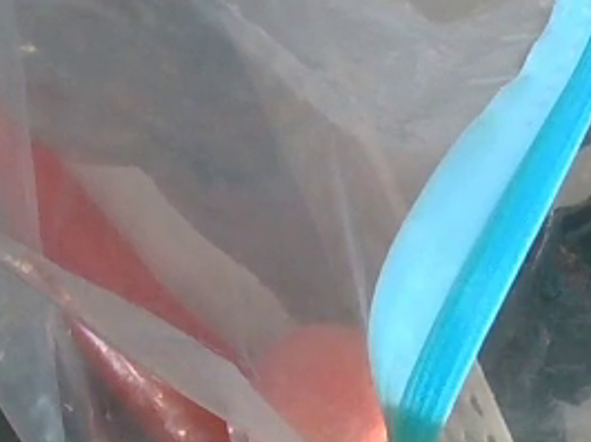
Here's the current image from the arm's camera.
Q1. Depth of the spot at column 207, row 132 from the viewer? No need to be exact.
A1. It's 31 cm away.

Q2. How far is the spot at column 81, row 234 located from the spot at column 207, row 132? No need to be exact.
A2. 6 cm

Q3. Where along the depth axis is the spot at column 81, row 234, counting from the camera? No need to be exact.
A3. It's roughly 29 cm from the lens.

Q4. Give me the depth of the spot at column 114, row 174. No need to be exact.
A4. 30 cm.

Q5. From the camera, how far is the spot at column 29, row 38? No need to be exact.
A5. 31 cm from the camera.

